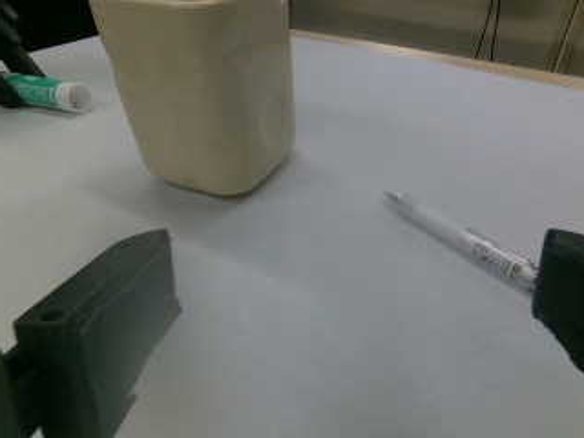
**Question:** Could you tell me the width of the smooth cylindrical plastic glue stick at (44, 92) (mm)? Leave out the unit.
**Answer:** 24

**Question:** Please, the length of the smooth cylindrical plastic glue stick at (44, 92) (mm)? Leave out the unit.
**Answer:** 67

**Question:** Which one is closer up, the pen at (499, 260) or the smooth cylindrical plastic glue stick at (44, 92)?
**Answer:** pen

